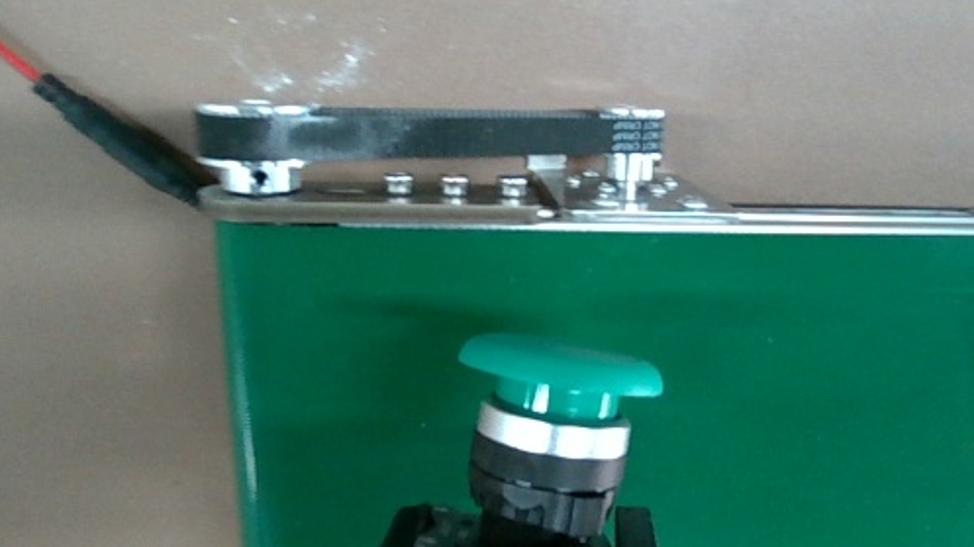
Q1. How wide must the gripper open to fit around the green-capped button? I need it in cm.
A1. Around 1.3 centimeters, I'd say.

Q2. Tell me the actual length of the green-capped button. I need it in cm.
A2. My estimate is 3.2 centimeters.

